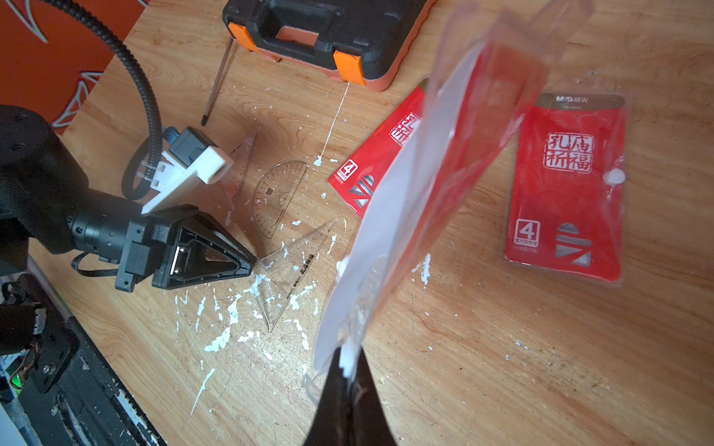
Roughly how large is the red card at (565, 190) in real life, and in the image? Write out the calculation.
True size ≈ 16.5 cm
Opposite edges: (562, 271), (570, 93)
Size in pixels = √((570 − 562)² + (271 − 93)²) = 178 px
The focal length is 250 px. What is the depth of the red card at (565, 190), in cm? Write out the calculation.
Distance from the camera = focal length × true size ÷ size in pixels = 250 × 16.5 ÷ 178 = 23.2 cm
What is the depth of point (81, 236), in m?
0.23
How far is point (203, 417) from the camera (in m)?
0.27
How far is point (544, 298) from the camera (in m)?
0.21
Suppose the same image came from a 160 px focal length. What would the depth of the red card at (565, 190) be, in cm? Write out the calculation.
Distance from the camera = focal length × true size ÷ size in pixels = 160 × 16.5 ÷ 178 = 14.8 cm
